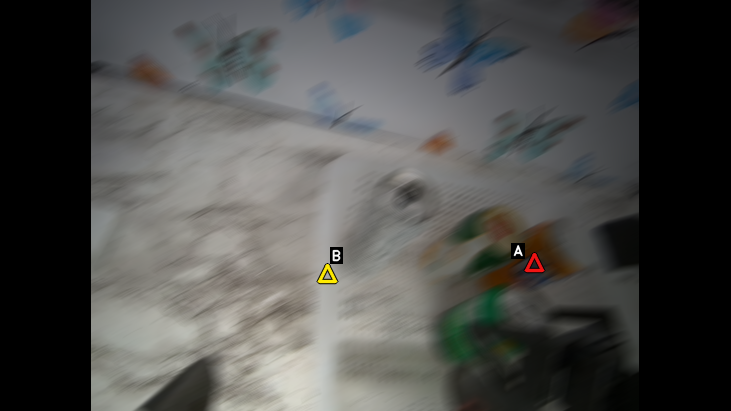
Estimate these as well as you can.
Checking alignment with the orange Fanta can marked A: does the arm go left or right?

Right.

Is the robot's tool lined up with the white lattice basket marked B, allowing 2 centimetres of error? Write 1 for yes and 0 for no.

0

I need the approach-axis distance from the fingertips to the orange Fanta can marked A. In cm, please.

18 centimetres.

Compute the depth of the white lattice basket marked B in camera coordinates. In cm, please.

23 centimetres.

